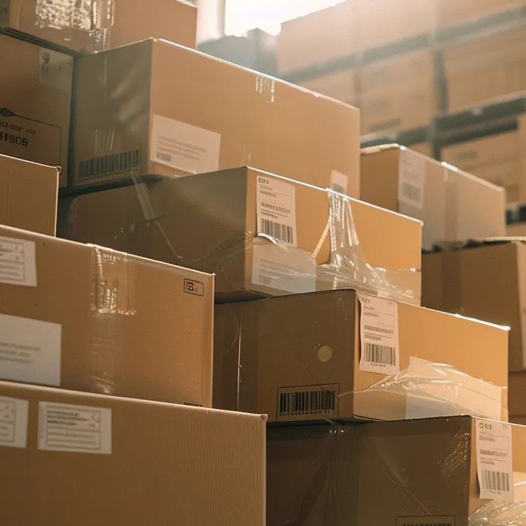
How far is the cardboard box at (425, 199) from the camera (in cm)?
327.1
